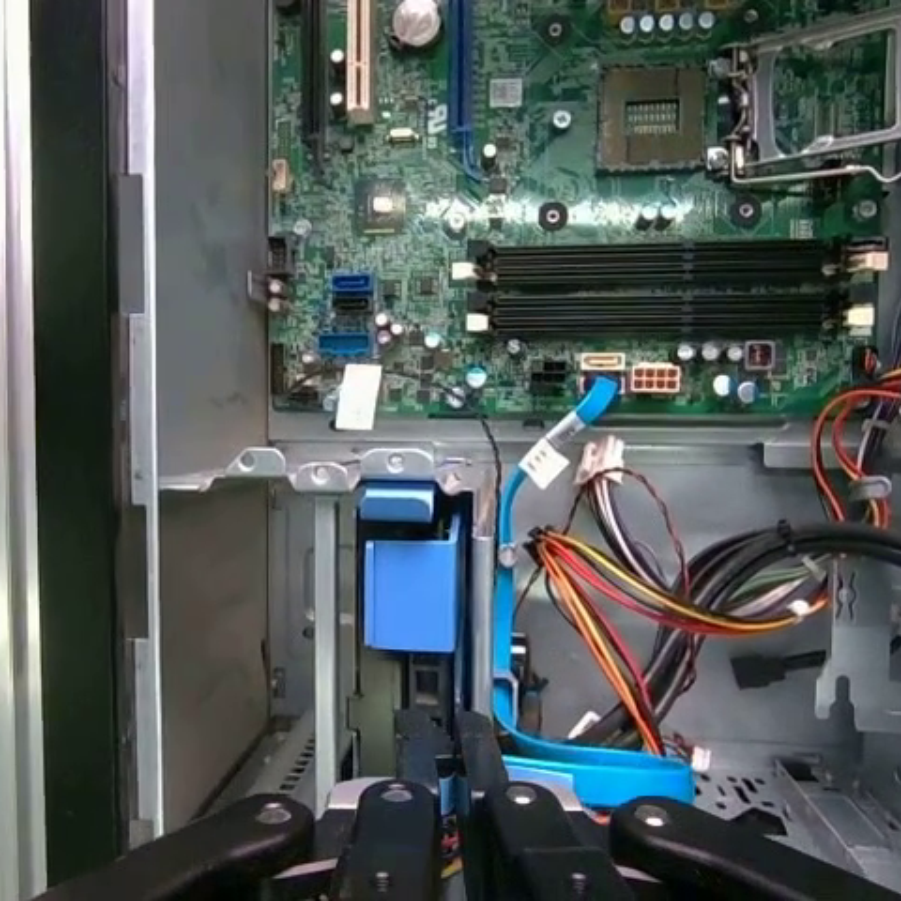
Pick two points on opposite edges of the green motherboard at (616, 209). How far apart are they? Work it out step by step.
Actual size ≈ 24.3 cm
Opposite edges: (271, 209), (883, 209)
Size in the image = 883 - 271 = 612 px
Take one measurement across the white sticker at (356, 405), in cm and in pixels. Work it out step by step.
Actual size ≈ 2.5 cm
Opposite edges: (352, 431), (364, 364)
Size in the image = √((364 - 352)² + (431 - 364)²) = 68 px
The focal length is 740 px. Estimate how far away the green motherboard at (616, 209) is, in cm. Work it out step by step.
Depth = focal length × actual size / size in the image = 740 × 24.3 / 612 = 29.4 cm
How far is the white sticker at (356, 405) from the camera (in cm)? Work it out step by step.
Depth = focal length × actual size / size in the image = 740 × 2.5 / 68 = 27.2 cm
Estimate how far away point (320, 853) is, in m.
0.10
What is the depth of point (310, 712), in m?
0.33
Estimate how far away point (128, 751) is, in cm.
17.4
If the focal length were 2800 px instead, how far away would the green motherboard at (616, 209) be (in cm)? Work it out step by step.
Depth = focal length × actual size / size in the image = 2800 × 24.3 / 612 = 111.2 cm
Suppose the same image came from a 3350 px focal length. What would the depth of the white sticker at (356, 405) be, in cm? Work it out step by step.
Depth = focal length × actual size / size in the image = 3350 × 2.5 / 68 = 123.2 cm
